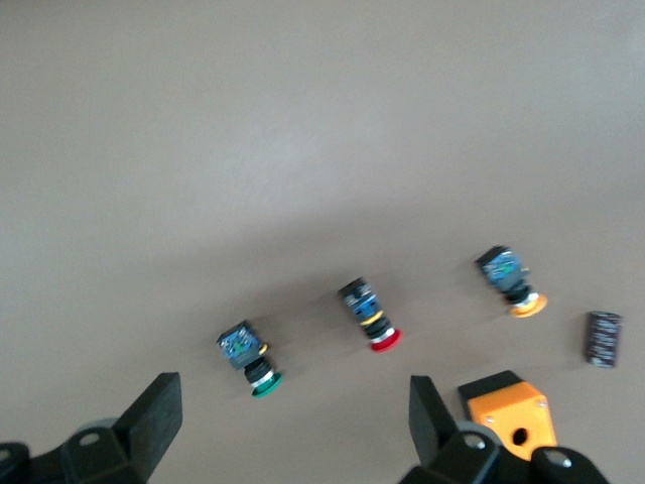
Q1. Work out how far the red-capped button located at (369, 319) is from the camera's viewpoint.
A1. Roughly 42cm.

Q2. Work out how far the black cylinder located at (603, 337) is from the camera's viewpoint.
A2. Roughly 46cm.

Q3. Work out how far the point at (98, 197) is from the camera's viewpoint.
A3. Roughly 41cm.

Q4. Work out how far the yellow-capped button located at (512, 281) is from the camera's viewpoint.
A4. Roughly 43cm.

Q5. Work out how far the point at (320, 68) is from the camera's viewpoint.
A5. Roughly 41cm.

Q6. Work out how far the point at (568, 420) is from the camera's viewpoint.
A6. Roughly 49cm.

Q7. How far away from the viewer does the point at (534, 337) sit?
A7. Roughly 47cm.

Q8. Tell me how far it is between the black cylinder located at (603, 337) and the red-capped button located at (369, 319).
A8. Roughly 29cm.

